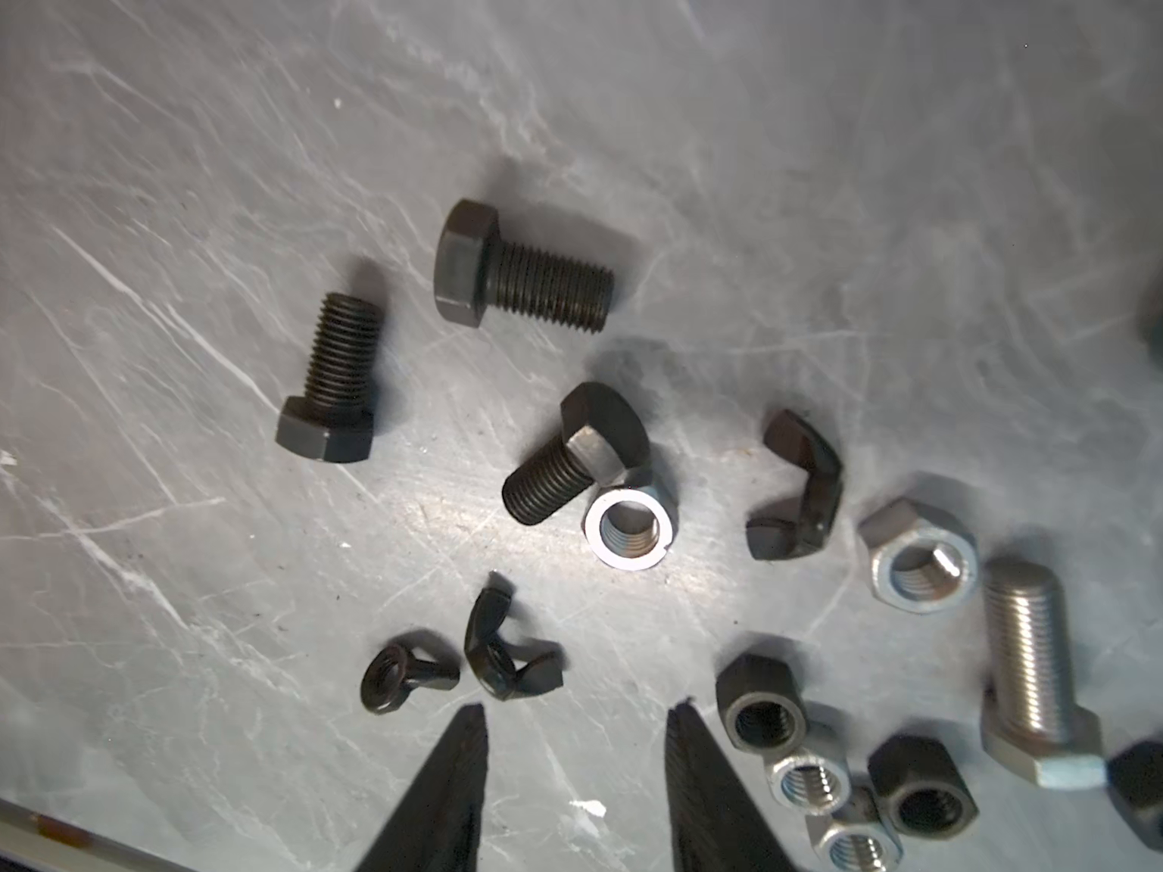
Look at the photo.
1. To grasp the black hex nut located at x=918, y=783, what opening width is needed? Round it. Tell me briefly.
The black hex nut located at x=918, y=783 has a width of 1 inch.
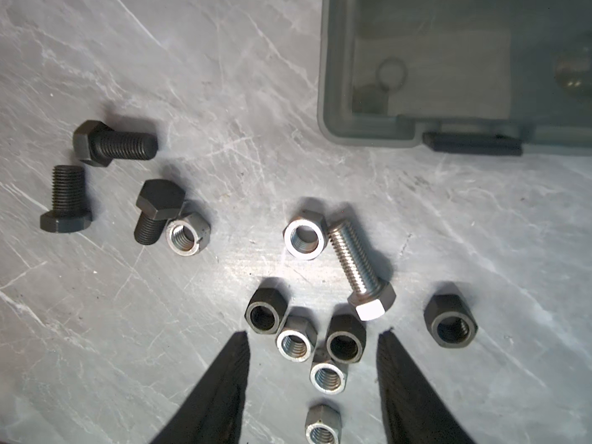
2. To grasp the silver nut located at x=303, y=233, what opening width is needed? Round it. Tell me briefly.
The silver nut located at x=303, y=233 has a width of 1 inch.
